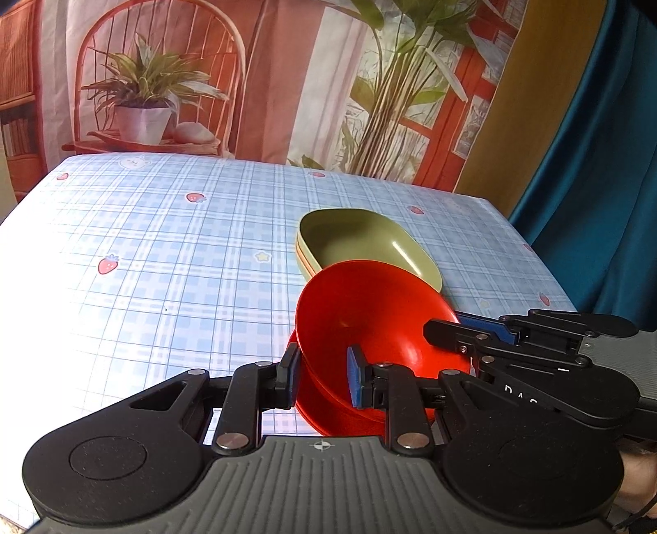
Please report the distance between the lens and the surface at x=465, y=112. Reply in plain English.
Estimated at 19.9 inches.
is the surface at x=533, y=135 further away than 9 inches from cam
Yep.
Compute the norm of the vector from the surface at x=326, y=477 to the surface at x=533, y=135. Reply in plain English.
About 30.3 inches apart.
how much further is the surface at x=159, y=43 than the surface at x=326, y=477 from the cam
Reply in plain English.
By about 12.9 inches.
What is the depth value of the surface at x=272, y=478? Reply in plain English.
That's 1.9 inches.
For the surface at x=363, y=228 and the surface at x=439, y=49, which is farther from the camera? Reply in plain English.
That's the surface at x=439, y=49.
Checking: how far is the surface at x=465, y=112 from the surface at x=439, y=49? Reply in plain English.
Close to 5.5 inches.
